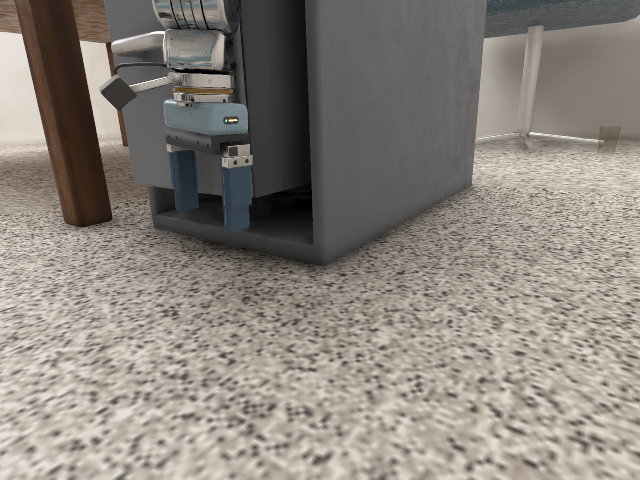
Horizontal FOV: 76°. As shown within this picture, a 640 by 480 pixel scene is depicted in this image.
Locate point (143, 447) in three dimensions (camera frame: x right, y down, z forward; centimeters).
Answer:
(-11.5, 13.5, 26.5)

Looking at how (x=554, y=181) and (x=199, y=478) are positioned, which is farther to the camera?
(x=554, y=181)

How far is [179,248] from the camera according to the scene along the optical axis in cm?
65.9

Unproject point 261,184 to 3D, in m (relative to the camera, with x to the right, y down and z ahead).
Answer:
(-0.076, -0.072, 0.531)

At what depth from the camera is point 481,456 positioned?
250mm

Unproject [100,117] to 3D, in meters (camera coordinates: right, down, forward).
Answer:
(-2.190, -1.222, 4.066)

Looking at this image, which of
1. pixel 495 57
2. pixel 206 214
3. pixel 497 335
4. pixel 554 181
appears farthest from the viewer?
pixel 495 57

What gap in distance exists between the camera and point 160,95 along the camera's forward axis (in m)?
0.563

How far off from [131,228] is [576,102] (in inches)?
100.07

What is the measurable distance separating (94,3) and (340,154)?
6.173ft

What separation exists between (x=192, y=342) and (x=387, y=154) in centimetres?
42.8

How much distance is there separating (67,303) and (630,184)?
126.4 centimetres

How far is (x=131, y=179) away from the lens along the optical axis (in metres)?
1.399

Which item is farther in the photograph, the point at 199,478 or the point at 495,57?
the point at 495,57

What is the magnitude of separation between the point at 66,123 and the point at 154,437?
0.681 metres

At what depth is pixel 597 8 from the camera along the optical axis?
1704 millimetres

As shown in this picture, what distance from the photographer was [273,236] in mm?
604

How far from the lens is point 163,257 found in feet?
2.031

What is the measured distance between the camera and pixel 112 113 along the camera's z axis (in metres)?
4.156

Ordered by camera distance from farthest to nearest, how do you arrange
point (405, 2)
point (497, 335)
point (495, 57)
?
point (495, 57) → point (405, 2) → point (497, 335)

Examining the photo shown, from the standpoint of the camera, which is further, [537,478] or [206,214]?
[206,214]

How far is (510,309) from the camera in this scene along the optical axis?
0.429 metres

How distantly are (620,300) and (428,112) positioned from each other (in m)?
0.467
